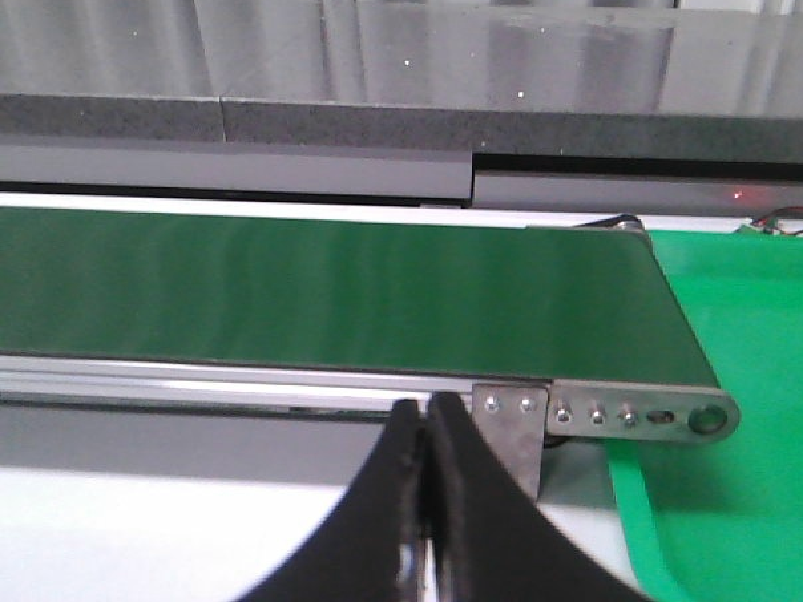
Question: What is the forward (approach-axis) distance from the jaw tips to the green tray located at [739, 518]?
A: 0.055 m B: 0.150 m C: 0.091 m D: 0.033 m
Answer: B

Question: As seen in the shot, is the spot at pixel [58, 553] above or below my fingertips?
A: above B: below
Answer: B

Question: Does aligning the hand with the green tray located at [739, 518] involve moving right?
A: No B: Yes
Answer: B

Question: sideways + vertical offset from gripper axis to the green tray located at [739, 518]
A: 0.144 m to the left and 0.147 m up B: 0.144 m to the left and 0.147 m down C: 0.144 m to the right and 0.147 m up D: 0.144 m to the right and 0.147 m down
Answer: D

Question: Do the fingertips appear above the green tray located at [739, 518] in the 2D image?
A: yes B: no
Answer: A

